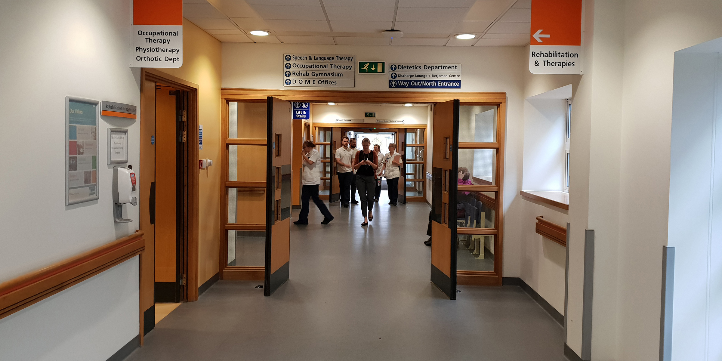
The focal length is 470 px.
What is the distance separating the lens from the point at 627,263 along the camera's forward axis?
3.39 m

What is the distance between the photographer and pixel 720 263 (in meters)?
2.93

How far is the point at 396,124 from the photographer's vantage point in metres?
14.3

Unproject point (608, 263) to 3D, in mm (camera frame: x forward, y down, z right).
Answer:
(3510, 618, 1830)

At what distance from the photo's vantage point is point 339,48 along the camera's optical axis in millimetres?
5902

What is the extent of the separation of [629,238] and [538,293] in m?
2.00

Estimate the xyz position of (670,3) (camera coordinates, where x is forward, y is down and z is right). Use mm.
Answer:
(2875, -1076, 1877)

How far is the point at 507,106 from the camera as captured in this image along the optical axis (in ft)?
19.1

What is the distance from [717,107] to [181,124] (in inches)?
180

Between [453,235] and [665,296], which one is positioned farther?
[453,235]

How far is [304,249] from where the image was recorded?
7.65 meters

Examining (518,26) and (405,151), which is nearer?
(518,26)

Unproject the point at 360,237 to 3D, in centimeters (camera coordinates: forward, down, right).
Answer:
(870, 104, 0)

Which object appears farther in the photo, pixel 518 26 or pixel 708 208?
pixel 518 26

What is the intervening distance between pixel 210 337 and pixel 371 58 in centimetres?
369

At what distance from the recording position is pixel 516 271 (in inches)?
233

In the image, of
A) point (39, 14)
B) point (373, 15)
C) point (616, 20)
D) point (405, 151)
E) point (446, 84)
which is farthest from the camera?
point (405, 151)

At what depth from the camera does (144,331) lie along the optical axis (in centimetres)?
410

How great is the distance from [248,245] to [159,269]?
1.22 meters

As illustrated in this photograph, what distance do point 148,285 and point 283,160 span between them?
216 cm

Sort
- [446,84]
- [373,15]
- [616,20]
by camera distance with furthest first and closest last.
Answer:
[446,84] → [373,15] → [616,20]

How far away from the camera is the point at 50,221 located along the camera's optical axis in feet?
9.07

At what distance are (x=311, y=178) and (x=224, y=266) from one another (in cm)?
393
